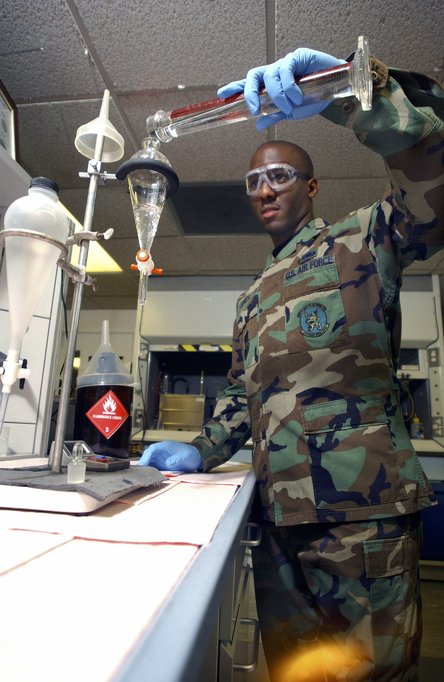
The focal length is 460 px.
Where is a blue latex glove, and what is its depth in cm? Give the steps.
Position in the image: (281, 86)
Opposite edges: (220, 96), (343, 60)
Span in the image = sqrt((343 - 220)^2 + (96 - 60)^2) = 128 px
Physical span ≈ 21.5 cm
Depth = focal length * physical span / span in the image = 460 * 21.5 / 128 = 77.3 cm
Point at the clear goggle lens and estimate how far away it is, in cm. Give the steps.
Position in the image: (272, 177)
Opposite edges: (245, 181), (309, 175)
Span in the image = sqrt((309 - 245)^2 + (181 - 175)^2) = 64 px
Physical span ≈ 16.9 cm
Depth = focal length * physical span / span in the image = 460 * 16.9 / 64 = 121.5 cm
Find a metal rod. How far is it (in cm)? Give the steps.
Position in the image: (76, 317)
Opposite edges: (56, 473), (100, 134)
Span in the image = sqrt((100 - 56)^2 + (473 - 134)^2) = 342 px
Physical span ≈ 50.3 cm
Depth = focal length * physical span / span in the image = 460 * 50.3 / 342 = 67.7 cm
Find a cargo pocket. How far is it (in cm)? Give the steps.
Position in the image: (352, 453)
Opposite edges: (334, 401), (368, 505)
Span in the image = sqrt((368 - 334)^2 + (505 - 401)^2) = 109 px
Physical span ≈ 20.9 cm
Depth = focal length * physical span / span in the image = 460 * 20.9 / 109 = 88.2 cm
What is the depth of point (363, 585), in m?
0.83
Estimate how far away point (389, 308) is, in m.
0.99
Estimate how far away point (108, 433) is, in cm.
84.4
